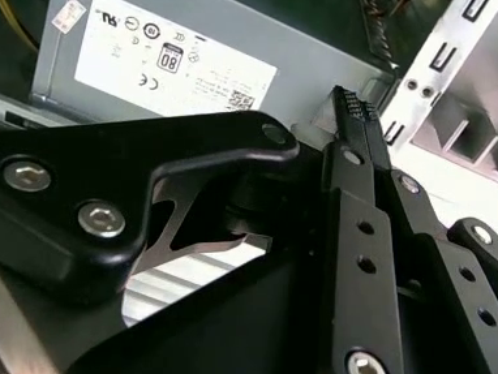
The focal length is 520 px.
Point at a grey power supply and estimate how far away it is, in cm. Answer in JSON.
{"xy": [183, 14], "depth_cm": 20.5}
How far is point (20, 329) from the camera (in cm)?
6.9
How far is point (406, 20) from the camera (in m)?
0.272
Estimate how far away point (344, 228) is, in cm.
8.9
